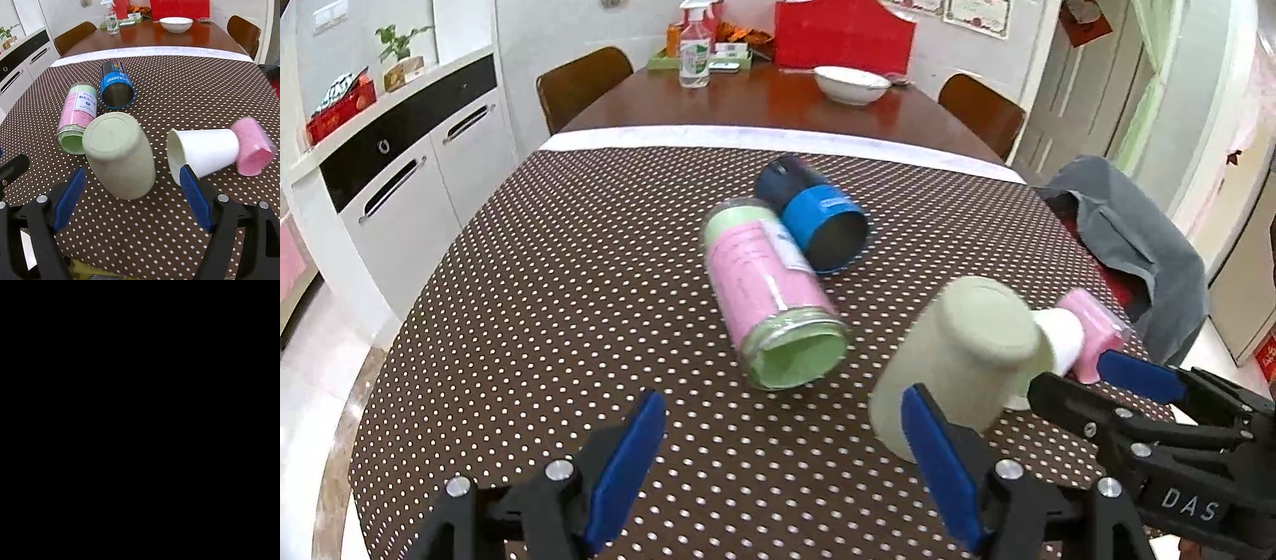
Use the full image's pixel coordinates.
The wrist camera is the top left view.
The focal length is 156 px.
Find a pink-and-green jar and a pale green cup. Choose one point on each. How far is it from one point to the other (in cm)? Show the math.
Pink-and-green jar: pixel (77, 116), depth ≈ 23.7 cm
Pale green cup: pixel (118, 153), depth ≈ 13.2 cm
Offset in the image plane ≈ 8.5 cm
Depth offset = 23.7 − 13.2 = 10.5 cm
Straight-line distance = √(offset in the image plane² + depth offset²) = √(8.5² + 10.5²) = 13.5 cm
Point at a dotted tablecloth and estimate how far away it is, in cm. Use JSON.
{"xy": [182, 92], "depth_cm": 32.7}
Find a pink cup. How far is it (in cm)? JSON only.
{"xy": [251, 146], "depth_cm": 15.7}
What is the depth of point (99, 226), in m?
0.180
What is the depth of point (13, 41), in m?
0.866
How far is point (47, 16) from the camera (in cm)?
107.6
